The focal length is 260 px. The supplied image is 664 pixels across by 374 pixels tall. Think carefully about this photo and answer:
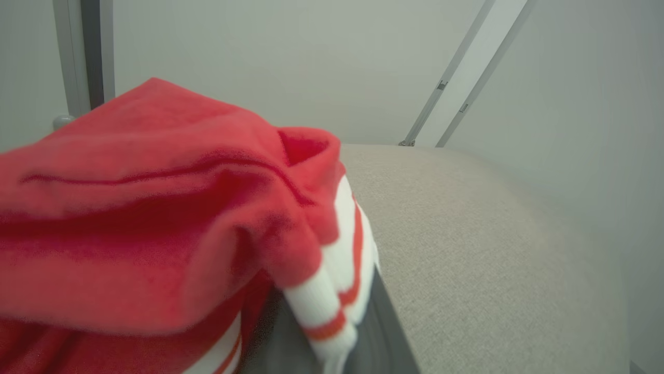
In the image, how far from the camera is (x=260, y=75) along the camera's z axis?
0.600 m

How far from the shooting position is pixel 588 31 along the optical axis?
27.25 inches

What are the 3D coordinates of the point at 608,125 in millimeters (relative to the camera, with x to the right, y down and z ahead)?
(788, -167, 672)

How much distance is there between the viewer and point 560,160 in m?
0.772

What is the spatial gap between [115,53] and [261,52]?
0.892 ft

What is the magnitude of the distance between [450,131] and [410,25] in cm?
51.3

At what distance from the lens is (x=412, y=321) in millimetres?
204

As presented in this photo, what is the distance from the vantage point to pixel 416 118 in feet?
3.594

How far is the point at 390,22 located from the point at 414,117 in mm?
455

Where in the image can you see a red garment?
(155, 208)

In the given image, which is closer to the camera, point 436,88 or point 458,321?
point 458,321

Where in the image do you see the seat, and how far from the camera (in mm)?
(466, 234), 341 mm

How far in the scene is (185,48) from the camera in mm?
483

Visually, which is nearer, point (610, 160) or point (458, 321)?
point (458, 321)

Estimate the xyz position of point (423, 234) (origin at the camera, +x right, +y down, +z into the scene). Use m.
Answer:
(0.113, 0.060, 0.306)

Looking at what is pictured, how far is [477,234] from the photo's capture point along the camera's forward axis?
0.352 m

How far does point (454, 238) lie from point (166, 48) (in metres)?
0.587

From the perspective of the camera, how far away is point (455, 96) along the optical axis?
1.047m

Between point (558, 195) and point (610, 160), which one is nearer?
point (610, 160)
